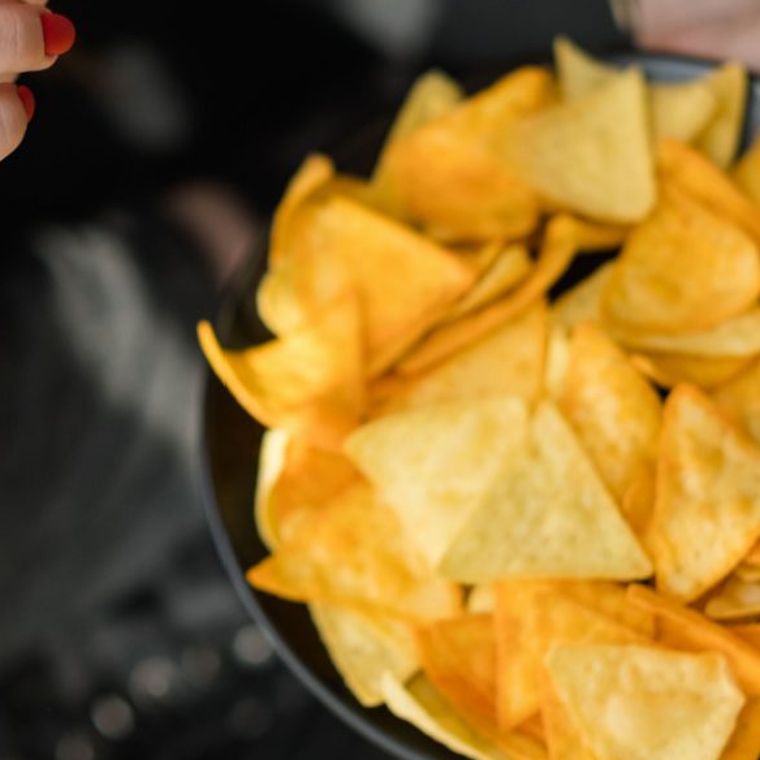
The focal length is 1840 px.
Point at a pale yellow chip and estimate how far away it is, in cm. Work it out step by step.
Position in the image: (545, 515)
Opposite edges: (454, 538), (614, 502)
Span in the image = sqrt((614 - 454)^2 + (538 - 502)^2) = 164 px
Actual span ≈ 3.9 cm
Distance from the camera = focal length * actual span / span in the image = 1840 * 3.9 / 164 = 43.8 cm
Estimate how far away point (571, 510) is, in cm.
43.5
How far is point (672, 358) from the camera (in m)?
0.469
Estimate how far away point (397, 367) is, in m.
0.483
